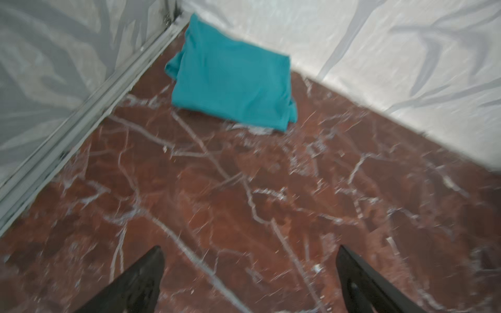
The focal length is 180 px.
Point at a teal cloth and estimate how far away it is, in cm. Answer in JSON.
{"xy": [232, 77], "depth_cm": 32.1}
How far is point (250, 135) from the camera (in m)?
0.319
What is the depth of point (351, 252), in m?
0.084
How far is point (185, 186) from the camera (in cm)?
25.6
